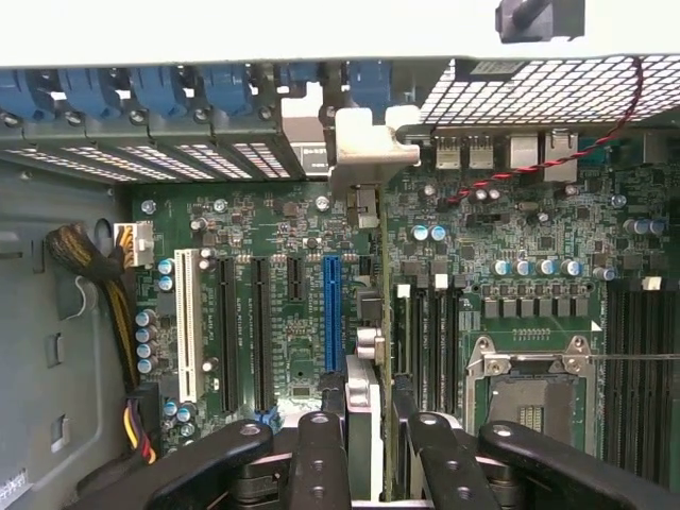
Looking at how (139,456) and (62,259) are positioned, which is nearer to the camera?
(62,259)

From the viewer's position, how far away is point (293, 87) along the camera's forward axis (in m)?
0.130

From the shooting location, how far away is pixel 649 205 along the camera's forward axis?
0.240 meters

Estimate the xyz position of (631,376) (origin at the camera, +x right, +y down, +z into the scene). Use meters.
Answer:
(0.170, 0.068, 0.241)

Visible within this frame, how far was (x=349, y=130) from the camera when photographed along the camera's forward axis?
11.9cm

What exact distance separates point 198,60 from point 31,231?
0.132 m

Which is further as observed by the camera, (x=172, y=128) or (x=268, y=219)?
(x=268, y=219)

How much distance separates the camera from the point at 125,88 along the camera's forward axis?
128mm

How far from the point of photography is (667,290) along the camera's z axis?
8.81 inches

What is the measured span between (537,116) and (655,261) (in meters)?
0.122

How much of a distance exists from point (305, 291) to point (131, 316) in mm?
100

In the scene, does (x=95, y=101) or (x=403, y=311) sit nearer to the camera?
(x=95, y=101)

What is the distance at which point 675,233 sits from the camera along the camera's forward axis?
240 mm

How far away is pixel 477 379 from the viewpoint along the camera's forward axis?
243 millimetres

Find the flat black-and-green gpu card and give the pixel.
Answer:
(362, 351)

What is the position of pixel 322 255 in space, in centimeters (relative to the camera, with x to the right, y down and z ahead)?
(-0.9, -0.3, 24.1)

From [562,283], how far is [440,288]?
0.077 metres

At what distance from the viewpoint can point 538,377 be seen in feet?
0.795
